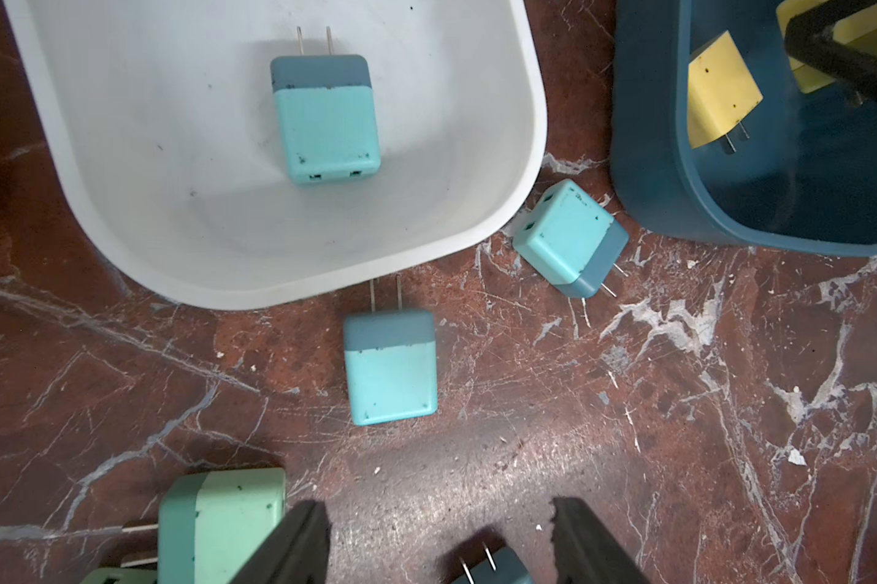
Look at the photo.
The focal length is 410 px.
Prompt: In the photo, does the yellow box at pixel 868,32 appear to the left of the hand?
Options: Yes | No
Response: No

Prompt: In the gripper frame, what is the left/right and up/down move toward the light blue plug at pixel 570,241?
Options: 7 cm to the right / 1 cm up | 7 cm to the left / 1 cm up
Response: 7 cm to the right / 1 cm up

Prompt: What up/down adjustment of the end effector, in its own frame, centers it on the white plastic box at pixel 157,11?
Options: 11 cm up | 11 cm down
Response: 11 cm up

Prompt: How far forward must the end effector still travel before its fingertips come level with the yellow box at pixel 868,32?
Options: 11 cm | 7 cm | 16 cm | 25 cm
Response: 16 cm

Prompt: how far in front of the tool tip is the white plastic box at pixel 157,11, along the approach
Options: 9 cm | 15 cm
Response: 15 cm

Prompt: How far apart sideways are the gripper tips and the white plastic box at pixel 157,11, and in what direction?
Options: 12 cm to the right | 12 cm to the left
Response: 12 cm to the left

